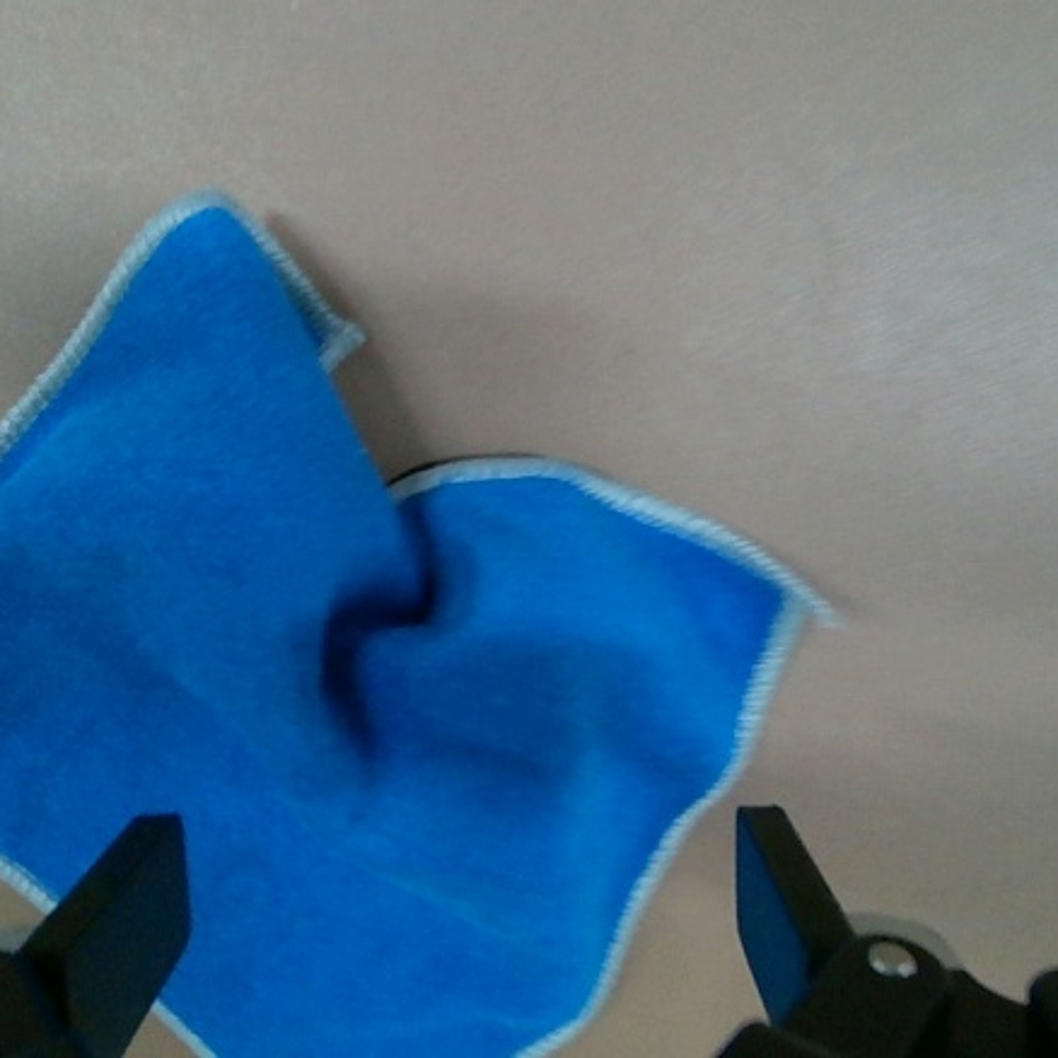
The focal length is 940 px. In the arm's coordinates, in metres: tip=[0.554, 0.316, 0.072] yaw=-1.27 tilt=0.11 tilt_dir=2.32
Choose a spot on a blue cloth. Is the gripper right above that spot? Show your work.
Blue cloth: at (438, 708)
Spot straight below the gripper: (496, 721)
Offset right in the picture ≈ -0.012 m
Offset up in the picture ≈ 0.004 m
Picture right, in the arm's axes = (cos(yaw), sin(yaw)) = (cos(-1.27), sin(-1.27)) = (0.296, -0.955)
Picture up, in the arm's axes = (-sin(yaw), cos(yaw)) = (0.955, 0.296)
Move = offset right × picture right + offset up × picture up = -0.012 × (0.296, -0.955) + 0.004 × (0.955, 0.296) = (0.000, 0.013) m
Goal = tip + move = (0.554, 0.316) + (0.000, 0.013) = (0.554, 0.329) m
Length of the move = √(0.000² + 0.013²) = 0.013 m
Lined up (within 0.02 m)? 0.013 < 0.02, so yes
